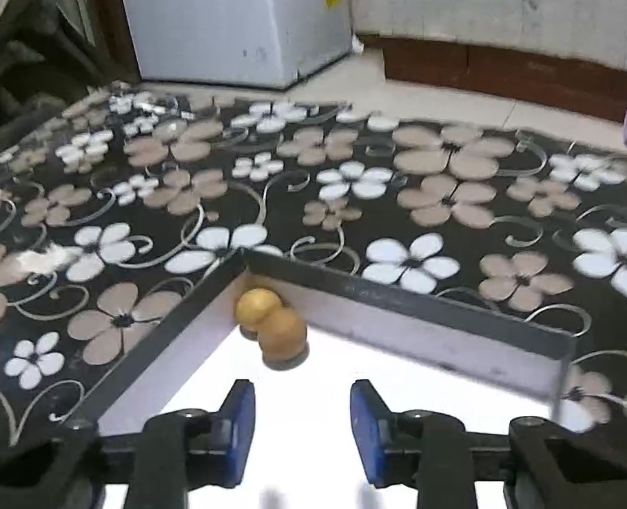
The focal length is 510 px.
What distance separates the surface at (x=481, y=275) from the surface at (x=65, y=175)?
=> About 39.9 centimeters apart.
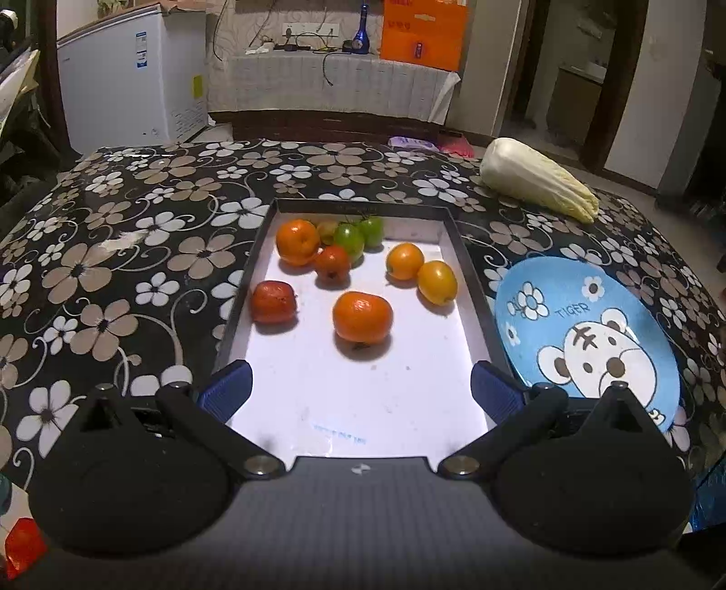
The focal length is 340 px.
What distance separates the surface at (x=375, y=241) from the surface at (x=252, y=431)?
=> About 20.4 centimeters apart.
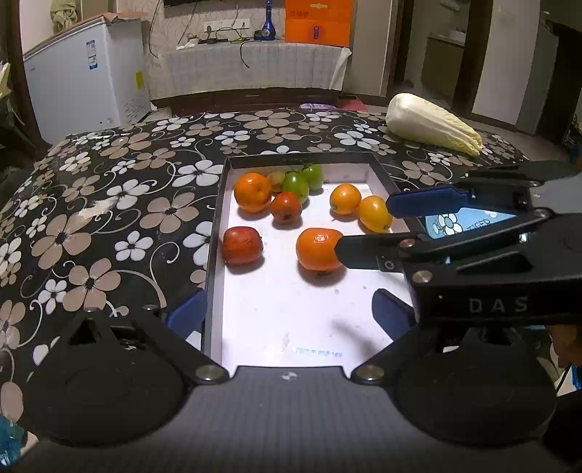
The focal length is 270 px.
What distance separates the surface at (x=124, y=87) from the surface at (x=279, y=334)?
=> About 190.5 centimeters apart.
